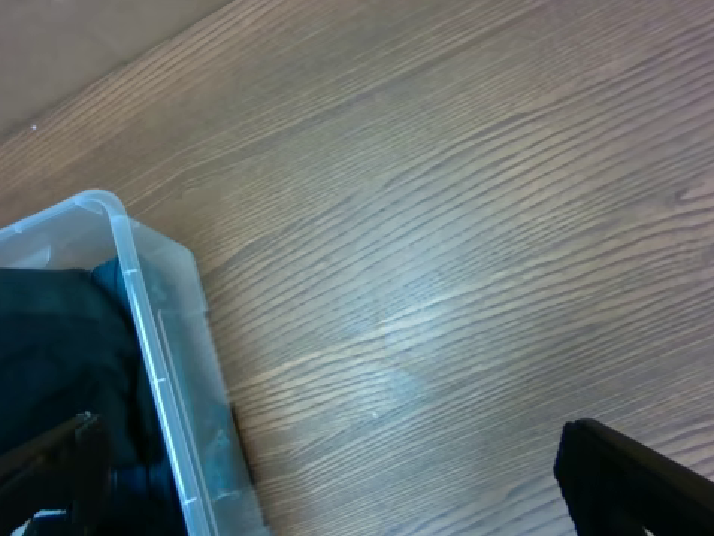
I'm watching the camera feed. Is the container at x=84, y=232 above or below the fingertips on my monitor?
Above.
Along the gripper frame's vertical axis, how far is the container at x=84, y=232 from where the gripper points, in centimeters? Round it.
7 down
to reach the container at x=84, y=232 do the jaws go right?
No.
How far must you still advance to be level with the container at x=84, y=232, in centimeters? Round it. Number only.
29
